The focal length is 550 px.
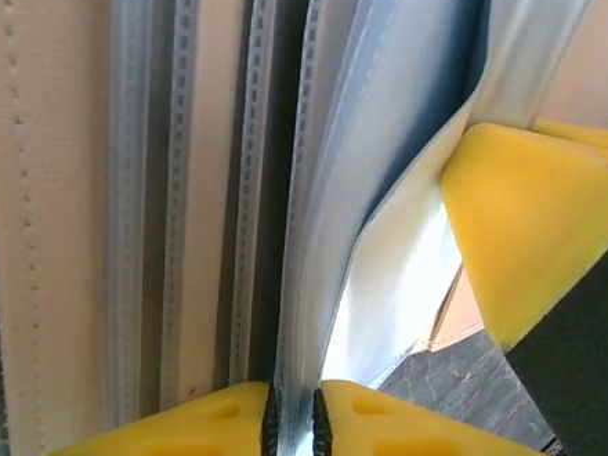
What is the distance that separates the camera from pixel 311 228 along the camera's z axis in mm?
91

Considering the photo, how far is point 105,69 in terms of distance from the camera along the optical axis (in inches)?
2.58

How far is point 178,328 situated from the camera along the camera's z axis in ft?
0.292

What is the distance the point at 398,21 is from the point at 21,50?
0.055m

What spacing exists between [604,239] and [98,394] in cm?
8.1

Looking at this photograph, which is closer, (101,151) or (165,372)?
(101,151)

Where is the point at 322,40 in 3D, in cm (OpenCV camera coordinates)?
(0.3, -2.7, 7.8)

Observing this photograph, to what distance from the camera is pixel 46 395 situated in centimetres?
8.2

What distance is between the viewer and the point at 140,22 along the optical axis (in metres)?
0.066

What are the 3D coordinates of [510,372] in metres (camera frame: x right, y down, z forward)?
(0.087, 0.060, 0.233)

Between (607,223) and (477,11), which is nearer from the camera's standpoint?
(607,223)

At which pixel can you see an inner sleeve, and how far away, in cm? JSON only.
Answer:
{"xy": [330, 286], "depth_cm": 10.0}

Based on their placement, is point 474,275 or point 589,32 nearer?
point 474,275

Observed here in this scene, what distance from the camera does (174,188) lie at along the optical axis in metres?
0.080

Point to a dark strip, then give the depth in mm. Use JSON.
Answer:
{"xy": [279, 147], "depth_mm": 86}

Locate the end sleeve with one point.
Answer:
[545, 8]

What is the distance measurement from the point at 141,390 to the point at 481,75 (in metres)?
0.083

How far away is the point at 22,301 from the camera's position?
72mm

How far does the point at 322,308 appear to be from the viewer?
10.1 cm
